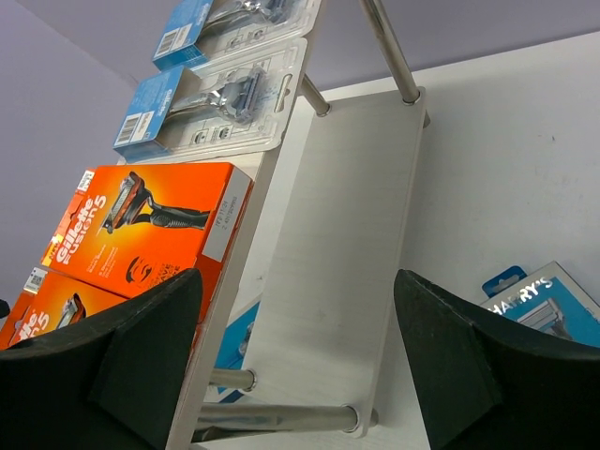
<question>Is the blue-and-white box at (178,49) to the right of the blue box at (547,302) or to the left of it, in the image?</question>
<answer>left</answer>
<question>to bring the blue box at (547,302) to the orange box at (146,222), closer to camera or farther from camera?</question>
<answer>closer</answer>
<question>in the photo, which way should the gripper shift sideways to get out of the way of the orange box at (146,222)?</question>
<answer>right</answer>
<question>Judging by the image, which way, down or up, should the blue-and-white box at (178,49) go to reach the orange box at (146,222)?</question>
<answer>down</answer>
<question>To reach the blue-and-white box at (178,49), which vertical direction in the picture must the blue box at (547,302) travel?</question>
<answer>up</answer>
